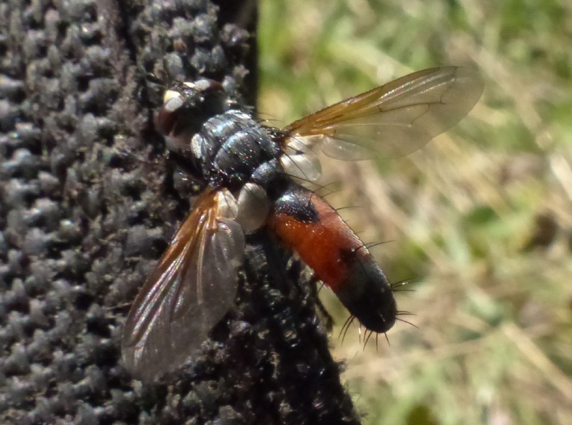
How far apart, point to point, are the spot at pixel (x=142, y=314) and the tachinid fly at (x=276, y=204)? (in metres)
0.006 m.
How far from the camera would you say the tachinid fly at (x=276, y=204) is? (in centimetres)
3.5 cm.
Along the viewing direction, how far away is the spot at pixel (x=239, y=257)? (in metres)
0.033 m.
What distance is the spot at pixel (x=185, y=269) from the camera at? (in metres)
0.032 m.
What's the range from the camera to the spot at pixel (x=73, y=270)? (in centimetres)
3.2 cm.
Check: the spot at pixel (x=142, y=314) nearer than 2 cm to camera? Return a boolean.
False
